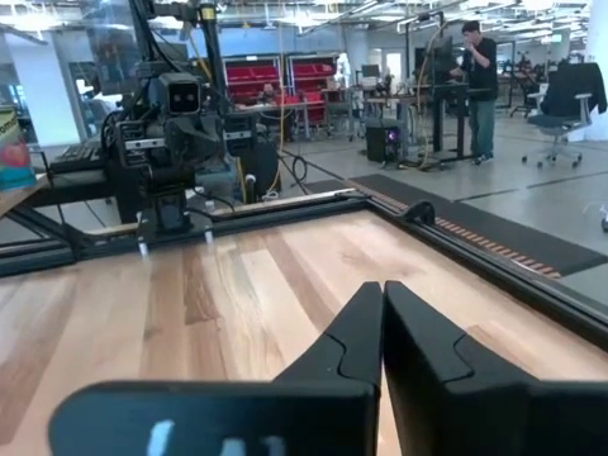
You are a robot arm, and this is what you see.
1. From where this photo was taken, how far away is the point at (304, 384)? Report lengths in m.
0.036 m
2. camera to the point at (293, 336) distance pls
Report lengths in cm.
43.6 cm
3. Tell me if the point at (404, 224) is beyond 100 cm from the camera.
no
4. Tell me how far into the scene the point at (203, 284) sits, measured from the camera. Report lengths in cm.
57.9 cm
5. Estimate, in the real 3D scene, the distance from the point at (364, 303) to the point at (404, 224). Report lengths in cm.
62.3 cm
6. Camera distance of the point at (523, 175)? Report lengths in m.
4.072 m
